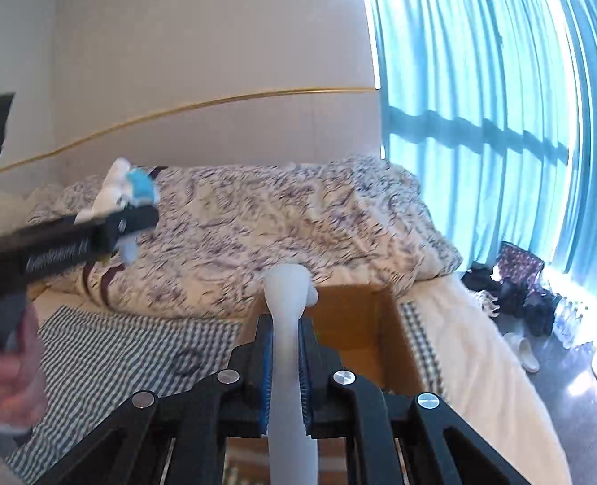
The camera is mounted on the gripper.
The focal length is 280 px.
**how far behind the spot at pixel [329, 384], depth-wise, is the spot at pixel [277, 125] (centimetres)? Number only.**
117.0

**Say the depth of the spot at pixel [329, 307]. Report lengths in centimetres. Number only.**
45.7

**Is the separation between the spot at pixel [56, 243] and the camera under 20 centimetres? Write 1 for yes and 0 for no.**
1

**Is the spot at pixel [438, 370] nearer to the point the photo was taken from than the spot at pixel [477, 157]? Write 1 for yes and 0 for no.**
1

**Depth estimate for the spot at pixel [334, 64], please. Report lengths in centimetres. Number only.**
112.0

